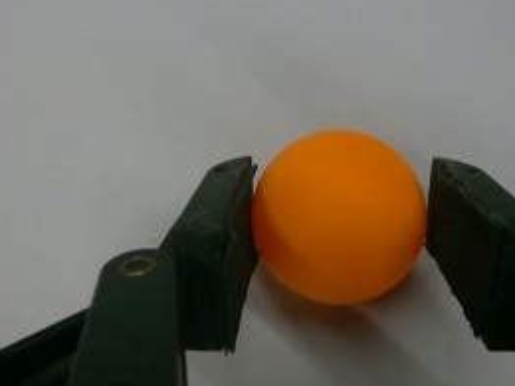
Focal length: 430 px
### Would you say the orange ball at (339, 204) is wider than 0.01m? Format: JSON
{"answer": true}

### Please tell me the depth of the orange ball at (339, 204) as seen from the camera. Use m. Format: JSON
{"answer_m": 0.080}

